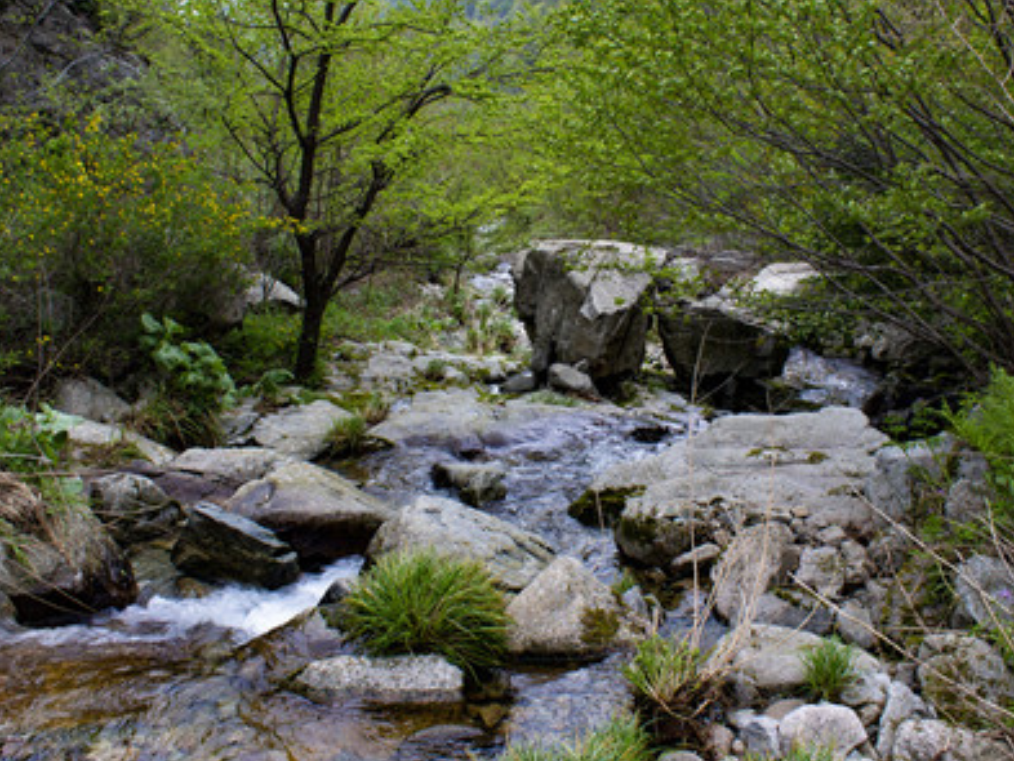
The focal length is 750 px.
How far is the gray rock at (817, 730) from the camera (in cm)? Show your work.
Edge pixels: (778, 726), (867, 733)
Actual span: about 35.9 cm
Span in the image = sqrt((867 - 778)^2 + (733 - 726)^2) = 89 px
Depth = focal length * actual span / span in the image = 750 * 35.9 / 89 = 302.5 cm
